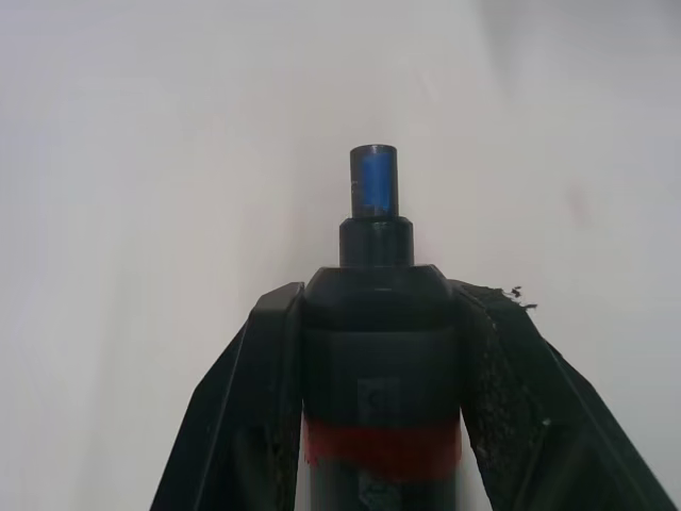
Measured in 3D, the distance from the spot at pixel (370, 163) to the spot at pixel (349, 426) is 5.1 cm.
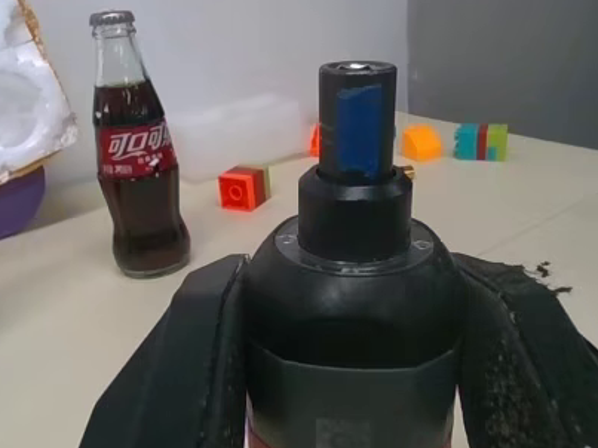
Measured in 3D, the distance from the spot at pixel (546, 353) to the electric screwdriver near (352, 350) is 2.4 cm.
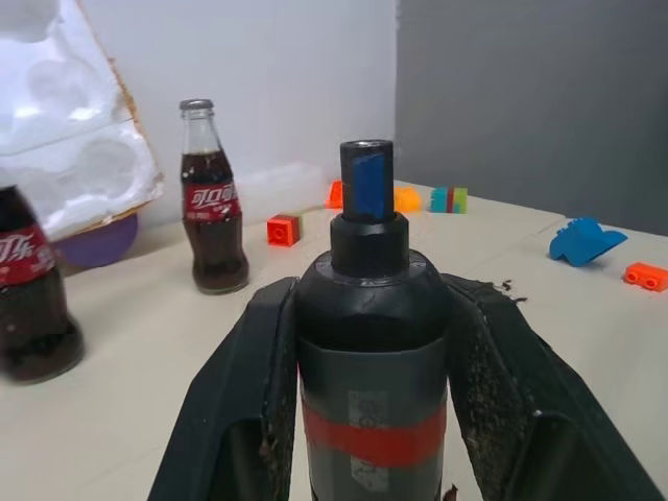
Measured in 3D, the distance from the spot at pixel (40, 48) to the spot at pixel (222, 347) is 49.5 cm.
